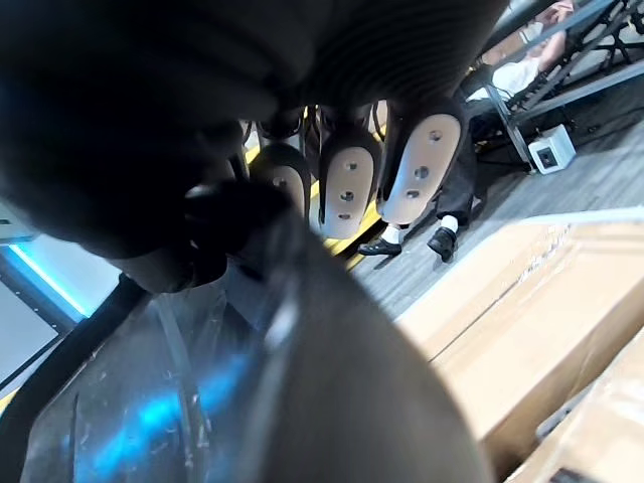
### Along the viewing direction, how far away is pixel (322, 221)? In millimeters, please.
109 millimeters

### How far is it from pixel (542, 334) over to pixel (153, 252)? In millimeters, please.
219 millimeters

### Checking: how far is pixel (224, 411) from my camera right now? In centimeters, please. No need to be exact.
7 centimeters

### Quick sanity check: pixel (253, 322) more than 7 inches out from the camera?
nope

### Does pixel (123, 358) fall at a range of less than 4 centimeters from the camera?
nope

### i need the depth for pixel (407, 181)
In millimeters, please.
100 millimeters

